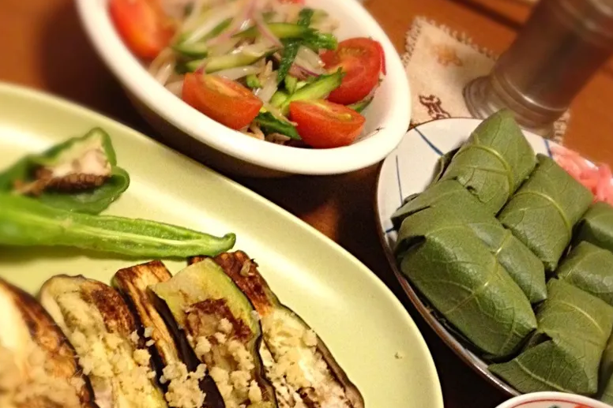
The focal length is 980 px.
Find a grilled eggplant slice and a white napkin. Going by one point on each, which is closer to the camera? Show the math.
Grilled eggplant slice: pixel (120, 398), depth ≈ 34.9 cm
White napkin: pixel (446, 72), depth ≈ 57.3 cm
Depths: 34.9 < 57.3
Closer to the camera: grilled eggplant slice
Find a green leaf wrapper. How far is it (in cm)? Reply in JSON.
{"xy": [481, 226], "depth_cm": 44.9}
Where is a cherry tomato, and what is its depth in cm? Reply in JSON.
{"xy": [140, 18], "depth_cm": 40.5}
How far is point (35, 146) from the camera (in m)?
0.363
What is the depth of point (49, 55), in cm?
38.0
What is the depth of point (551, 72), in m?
0.551
